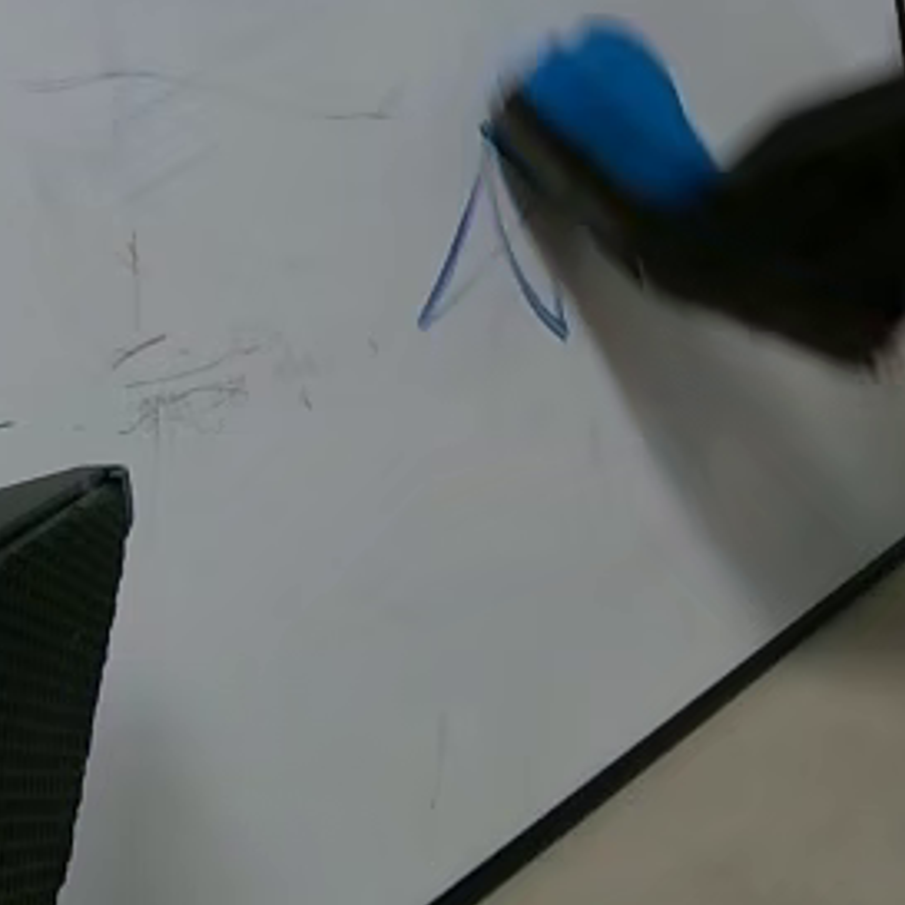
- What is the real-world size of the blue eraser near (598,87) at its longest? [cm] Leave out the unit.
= 3.2
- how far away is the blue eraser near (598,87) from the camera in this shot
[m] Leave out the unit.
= 0.191
